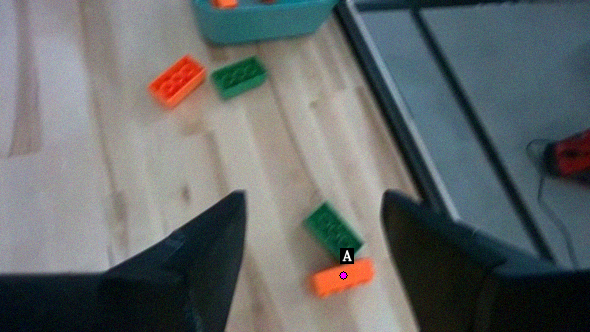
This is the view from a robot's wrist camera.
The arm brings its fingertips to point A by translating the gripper 1.6 inches right, 6.9 inches down and 6.4 inches forward.
